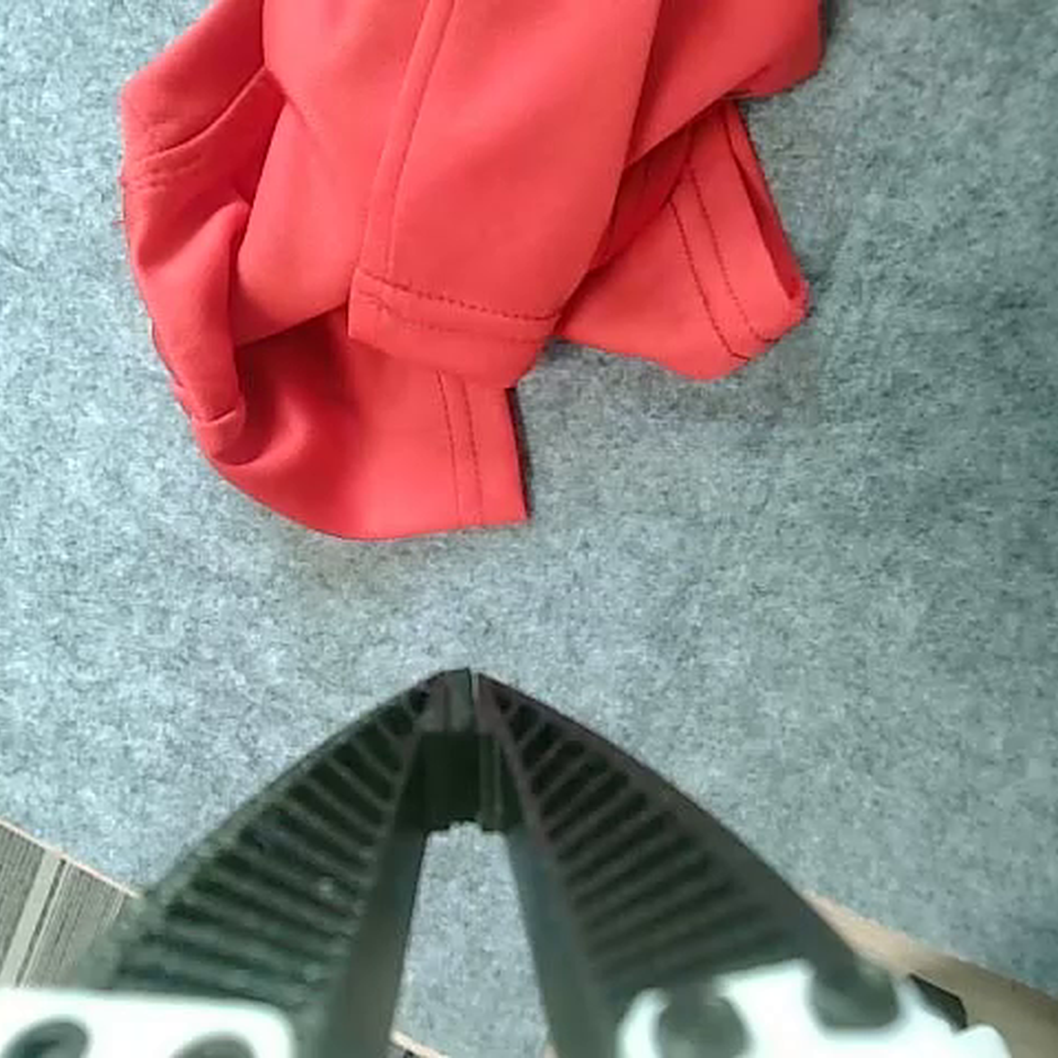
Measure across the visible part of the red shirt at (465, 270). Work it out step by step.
True size ~ 15.2 cm
Edges: (131, 270), (799, 270)
Apparent size = 799 - 131 = 668 px
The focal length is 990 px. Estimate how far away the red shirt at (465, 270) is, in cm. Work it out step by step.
Depth = focal length * true size / apparent size = 990 * 15.2 / 668 = 22.5 cm
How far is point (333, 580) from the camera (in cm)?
27.7
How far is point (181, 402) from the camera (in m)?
0.23
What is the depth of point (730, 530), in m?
0.25
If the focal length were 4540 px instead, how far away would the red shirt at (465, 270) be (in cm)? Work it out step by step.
Depth = focal length * true size / apparent size = 4540 * 15.2 / 668 = 103.3 cm
